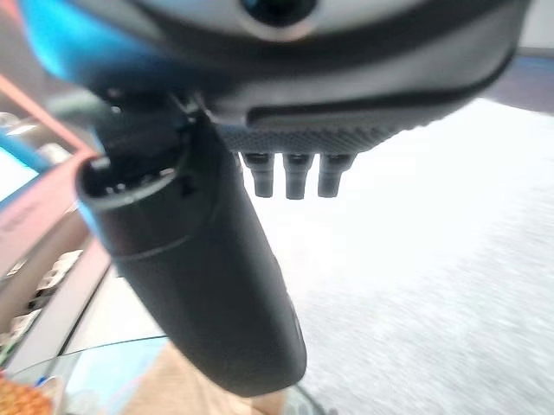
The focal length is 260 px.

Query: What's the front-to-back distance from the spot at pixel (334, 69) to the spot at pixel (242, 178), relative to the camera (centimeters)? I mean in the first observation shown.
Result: ~2.3 centimeters
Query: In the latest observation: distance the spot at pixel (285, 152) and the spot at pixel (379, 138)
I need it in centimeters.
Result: ~2.7 centimeters
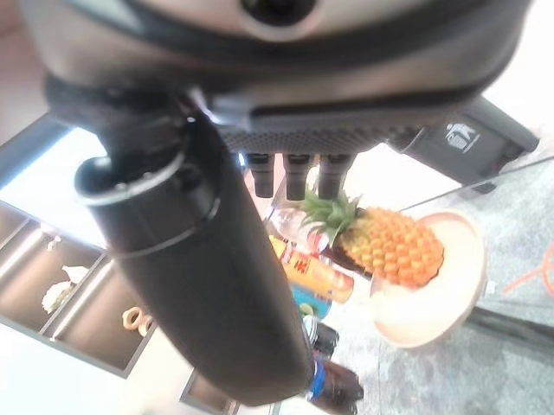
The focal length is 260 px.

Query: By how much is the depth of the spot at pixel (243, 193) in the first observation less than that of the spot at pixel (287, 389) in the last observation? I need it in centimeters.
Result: 2.9 centimeters
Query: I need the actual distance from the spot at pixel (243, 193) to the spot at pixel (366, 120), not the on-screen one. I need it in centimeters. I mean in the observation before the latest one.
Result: ~3.2 centimeters
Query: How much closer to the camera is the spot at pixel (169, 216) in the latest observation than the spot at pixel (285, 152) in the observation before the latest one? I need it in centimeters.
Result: 2.5 centimeters
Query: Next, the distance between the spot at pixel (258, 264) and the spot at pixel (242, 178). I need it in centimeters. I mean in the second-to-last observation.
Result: ~2.3 centimeters
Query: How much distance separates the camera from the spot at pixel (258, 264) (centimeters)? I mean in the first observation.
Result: ~6.8 centimeters
